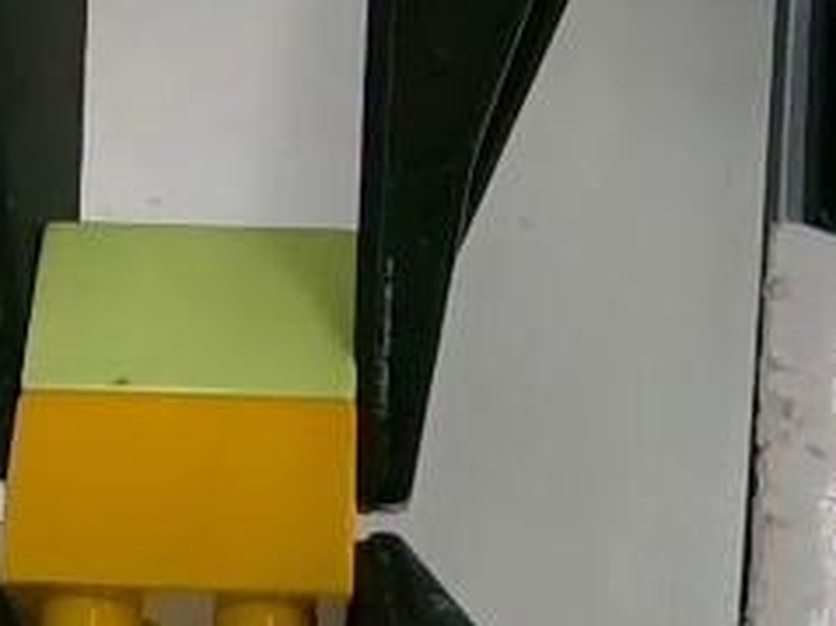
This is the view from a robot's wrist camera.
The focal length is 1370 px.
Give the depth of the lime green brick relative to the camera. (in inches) 5.0 in.
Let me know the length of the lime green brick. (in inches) 1.2 in.
